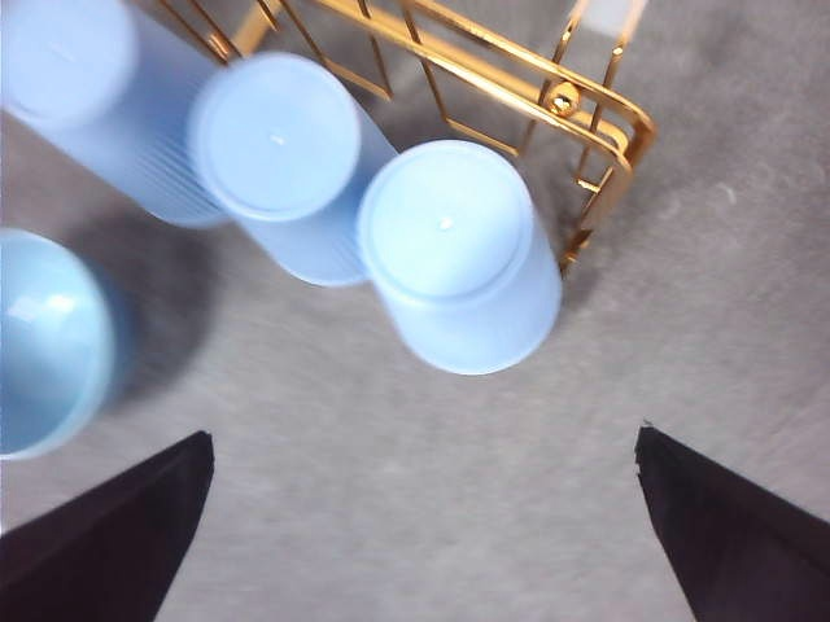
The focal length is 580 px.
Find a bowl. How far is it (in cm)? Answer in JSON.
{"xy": [46, 344], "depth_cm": 35.6}
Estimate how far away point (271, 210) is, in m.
0.193
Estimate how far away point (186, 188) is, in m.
0.265
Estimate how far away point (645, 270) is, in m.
0.313
